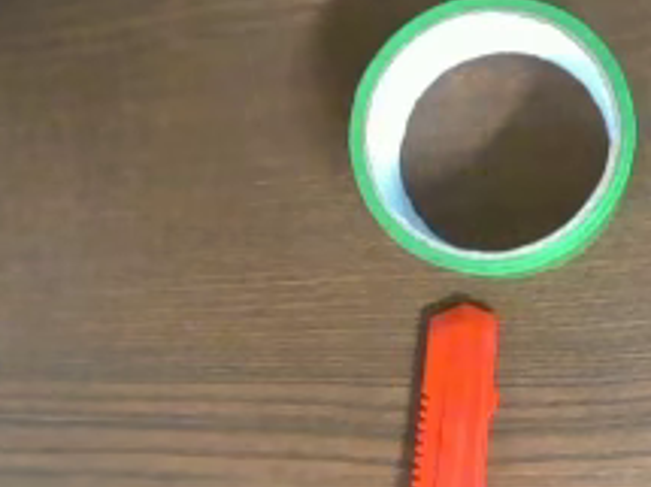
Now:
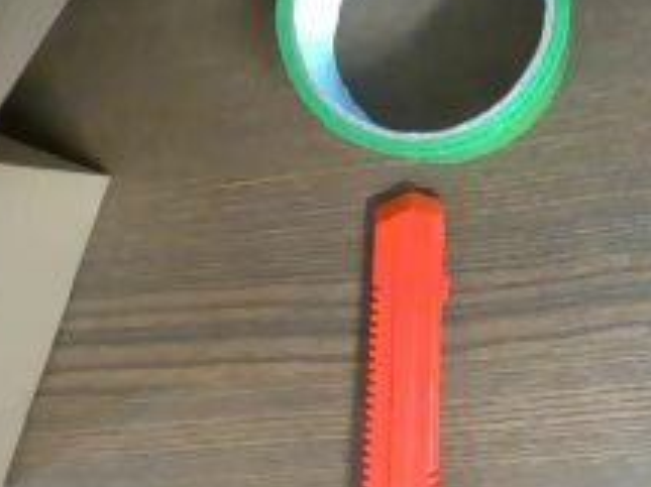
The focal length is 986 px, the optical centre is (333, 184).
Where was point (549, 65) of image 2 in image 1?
[610, 195]
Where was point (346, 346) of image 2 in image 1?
[391, 450]
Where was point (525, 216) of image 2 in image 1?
[576, 336]
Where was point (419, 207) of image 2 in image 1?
[472, 320]
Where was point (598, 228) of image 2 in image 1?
[647, 353]
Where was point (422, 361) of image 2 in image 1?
[466, 472]
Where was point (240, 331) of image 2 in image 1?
[288, 426]
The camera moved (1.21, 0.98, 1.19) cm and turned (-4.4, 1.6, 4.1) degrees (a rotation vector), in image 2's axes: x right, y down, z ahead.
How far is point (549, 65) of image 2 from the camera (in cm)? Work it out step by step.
Same point in image 1: (610, 195)
Lens distortion: small
Without the rotation = (610, 195) rotated by (4.4, -1.6, -4.1) degrees = (579, 101)
Shift in y = 101 − 65 = 36 px
Pixels from centre = 101 − 184 = -83 px
Depth = (focal length × move down − pixels from centre × move ahead) ÷ shift = (986 × 0.98 − (-83) × 1.19) ÷ 36 = (966.28 − (-98.77)) ÷ 36 = 1065.05 ÷ 36 = 29.6 cm
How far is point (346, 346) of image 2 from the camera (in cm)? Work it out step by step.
Same point in image 1: (391, 450)
Lens distortion: small
Without the rotation = (391, 450) rotated by (4.4, -1.6, -4.1) degrees = (378, 366)
Shift in x = 378 − 346 = 32 px
Pixels from centre = 378 − 333 = 45 px
Depth = (focal length × move right − pixels from centre × move ahead) ÷ shift = (986 × 1.21 − 45 × 1.19) ÷ 32 = (1193.06 − 53.55) ÷ 32 = 1139.51 ÷ 32 = 35.6 cm
